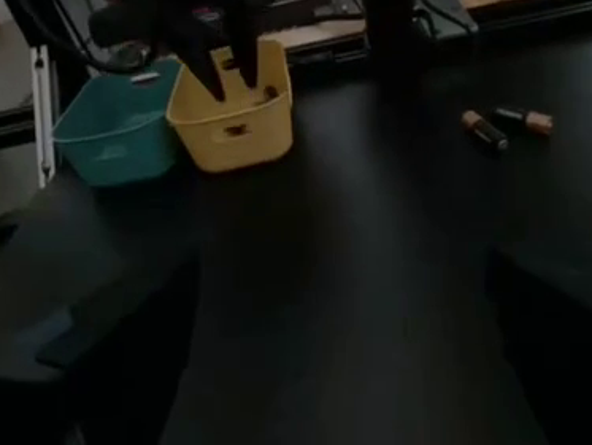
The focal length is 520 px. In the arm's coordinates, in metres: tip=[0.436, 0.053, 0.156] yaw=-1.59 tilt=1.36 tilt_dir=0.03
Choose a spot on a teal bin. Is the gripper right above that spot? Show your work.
Teal bin: pixel (119, 140)
Going straight down, the gripper lands: below the picture
Gap right in the picture ≈ -0.187 m
Gap up in the picture ≈ 0.295 m
Picture right, in the arm's axes = (cos(yaw), sin(yaw)) = (cos(-1.59), sin(-1.59)) = (-0.019, -1.000)
Picture up, in the arm's axes = (-sin(yaw), cos(yaw)) = (1.000, -0.019)
Move = gap right × picture right + gap up × picture up = -0.187 × (-0.019, -1.000) + 0.295 × (1.000, -0.019) = (0.299, 0.181) m
New position = tip + move = (0.436, 0.053) + (0.299, 0.181) = (0.735, 0.234) m
Length of the move = √(0.299² + 0.181²) = 0.350 m
Lined up (within 0.02 m)? 0.350 ≥ 0.02, so no
